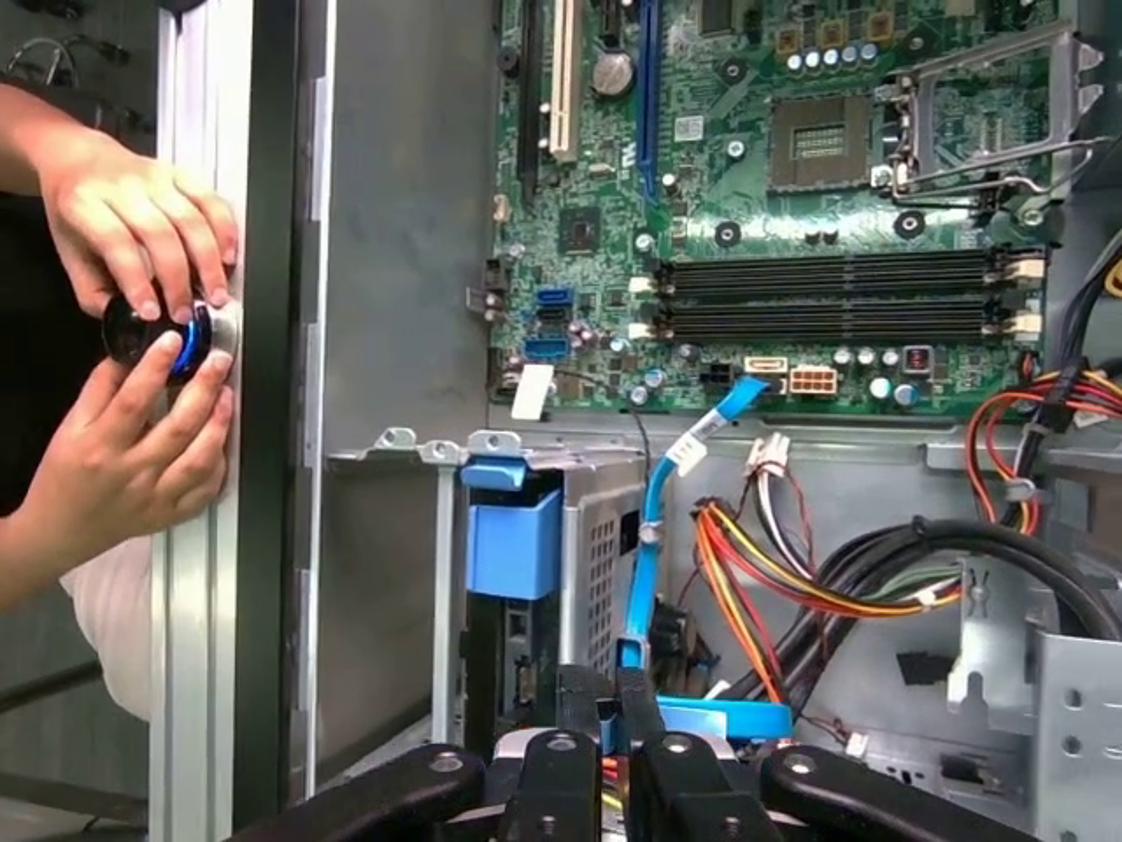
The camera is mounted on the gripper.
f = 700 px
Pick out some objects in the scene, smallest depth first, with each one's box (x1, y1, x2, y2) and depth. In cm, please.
1. metal CPU socket bracket: [878, 21, 1103, 205]; 28.3 cm
2. metal computer case: [303, 0, 1122, 826]; 28.9 cm
3. green motherboard: [479, 0, 1061, 417]; 32.0 cm
4. black RAM slot: [515, 0, 543, 205]; 34.3 cm

